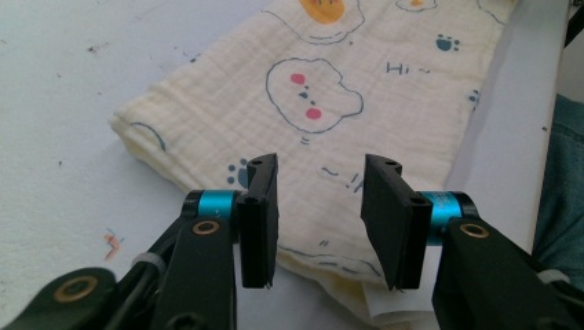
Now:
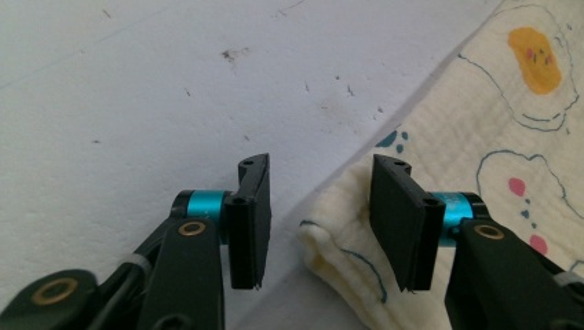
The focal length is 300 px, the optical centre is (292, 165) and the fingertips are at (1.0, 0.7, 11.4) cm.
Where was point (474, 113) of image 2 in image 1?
[259, 35]
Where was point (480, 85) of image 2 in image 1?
[264, 20]
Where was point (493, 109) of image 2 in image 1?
[277, 32]
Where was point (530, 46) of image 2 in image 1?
out of view
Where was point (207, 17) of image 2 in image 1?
[79, 30]
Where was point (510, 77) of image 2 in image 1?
[293, 14]
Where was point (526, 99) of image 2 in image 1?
[313, 27]
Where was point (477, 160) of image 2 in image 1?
[267, 65]
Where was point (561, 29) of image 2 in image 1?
out of view
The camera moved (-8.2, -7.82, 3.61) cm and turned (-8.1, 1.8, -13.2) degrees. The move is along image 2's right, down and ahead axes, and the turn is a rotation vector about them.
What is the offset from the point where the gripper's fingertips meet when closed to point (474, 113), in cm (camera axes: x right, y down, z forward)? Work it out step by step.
Same point in image 1: (259, 35)
Lens distortion: small
Corrected for the turn = (259, 35) rotated by (8.1, -1.8, 13.2) degrees = (285, -25)
Shift in x = 285 - 474 = -189 px
Pixels from centre = 285 - 292 = -7 px
Depth = (focal length × move right - pixels from centre × move ahead) / shift = (300 × (-8.2) - (-7) × 3.61) / (-189) = (-2460 - (-25.27)) / (-189) = -2434.73 / (-189) = 12.9 cm
Right of the camera = (x - centre x) × depth / focal length = (474 - 292) × 12.9 / 300 = 7.8 cm
Down from the camera = (y - centre y) × depth / focal length = (113 - 165) × 12.9 / 300 = -2.2 cm
Offset = (right, down, depth) - fingertips = (7.8, -2.2, 12.9) - (1.0, 0.7, 11.4) = (6.8, -2.9, 1.5) cm
If I closed now, would that point be between the fingertips? no
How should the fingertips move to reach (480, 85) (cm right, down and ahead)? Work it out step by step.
Same point in image 1: (264, 20)
Lens distortion: small
Corrected for the turn = (264, 20) rotated by (8.1, -1.8, 13.2) degrees = (294, -41)
Shift in x = 294 - 480 = -186 px
Pixels from centre = 294 - 292 = 2 px
Depth = (focal length × move right - pixels from centre × move ahead) / shift = (300 × (-8.2) - 2 × 3.61) / (-186) = (-2460 - 7.22) / (-186) = -2467.22 / (-186) = 13.3 cm
Right of the camera = (x - centre x) × depth / focal length = (480 - 292) × 13.3 / 300 = 8.3 cm
Down from the camera = (y - centre y) × depth / focal length = (85 - 165) × 13.3 / 300 = -3.5 cm
Offset = (right, down, depth) - fingertips = (8.3, -3.5, 13.3) - (1.0, 0.7, 11.4) = (7.3, -4.2, 1.9) cm
If I closed now, would that point be between the fingertips? no
